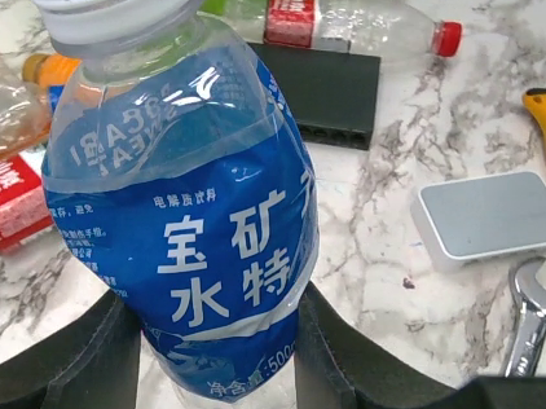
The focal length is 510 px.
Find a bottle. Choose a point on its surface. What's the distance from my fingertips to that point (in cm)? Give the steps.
Where the fingertips would meet: at (219, 292), depth ≈ 14.9 cm
Bottle: at (371, 26), depth ≈ 48.2 cm
Forward = object depth − fingertip depth = 48.2 − 14.9 = 33.3 cm
Right of the fingertips ≈ 13.0 cm
Down from the fingertips ≈ -21.1 cm
Distance = √(forward² + right² + down²) = √(33.3² + 13.0² + (-21.1)²) = 41.5 cm
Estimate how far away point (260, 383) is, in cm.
13.1
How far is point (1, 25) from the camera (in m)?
0.573
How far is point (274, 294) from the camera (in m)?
0.115
